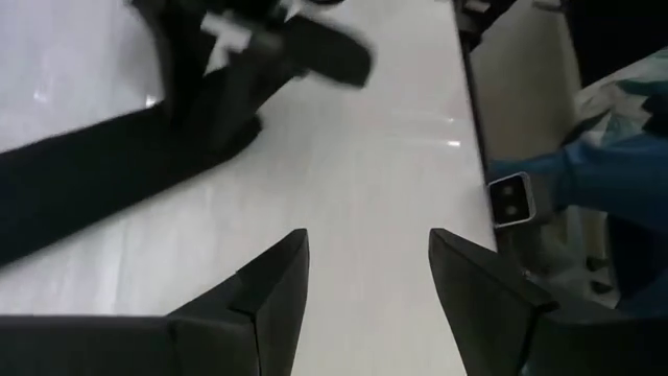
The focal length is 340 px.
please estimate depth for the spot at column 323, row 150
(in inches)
~11.1 inches
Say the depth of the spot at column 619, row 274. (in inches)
~34.0 inches
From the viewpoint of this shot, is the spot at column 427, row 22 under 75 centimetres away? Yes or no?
yes
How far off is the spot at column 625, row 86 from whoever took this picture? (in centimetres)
~132.8 centimetres
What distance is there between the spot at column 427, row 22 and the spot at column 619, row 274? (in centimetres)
~89.6 centimetres
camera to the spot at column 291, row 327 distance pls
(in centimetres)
~8.6 centimetres
